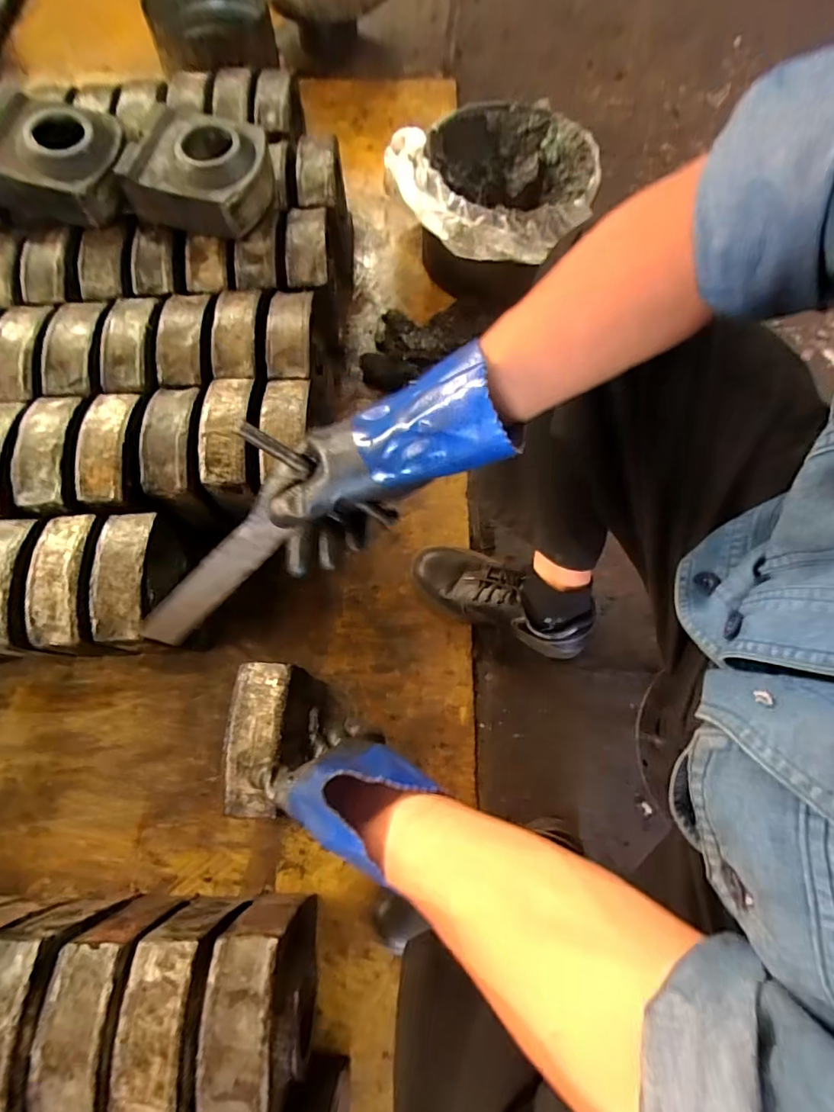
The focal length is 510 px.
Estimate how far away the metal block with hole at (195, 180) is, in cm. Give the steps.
Edge pixels: (115, 172), (274, 172)
Physical size ≈ 24.2 cm
Apparent size = 274 − 115 = 159 px
Distance from the camera = focal length × physical size / apparent size = 510 × 24.2 / 159 = 77.6 cm
